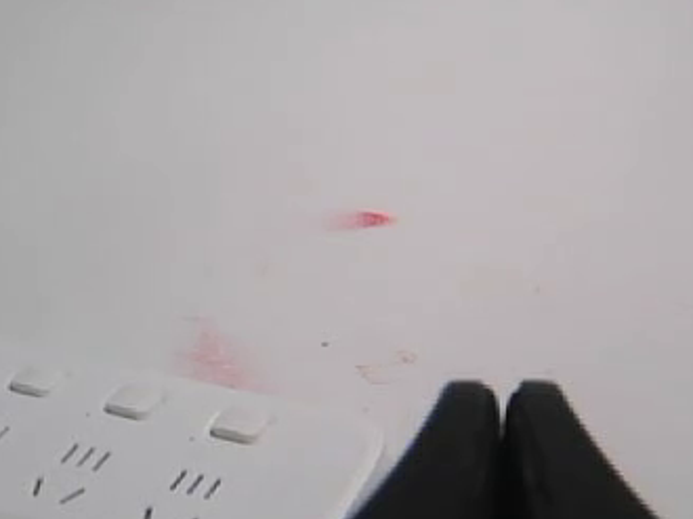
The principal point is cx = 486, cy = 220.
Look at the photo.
Taking the point where the gripper's fingers meet when closed as the origin, give the x, y, z location of the power strip in mm along the camera axes, x right, y down, z forward.
-99, 49, 193
What is the position of the faint pink stain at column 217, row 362 relative to the gripper's fingertip point, as x, y, z in mm with camera axes x right, y down, z forward?
-107, 22, 285
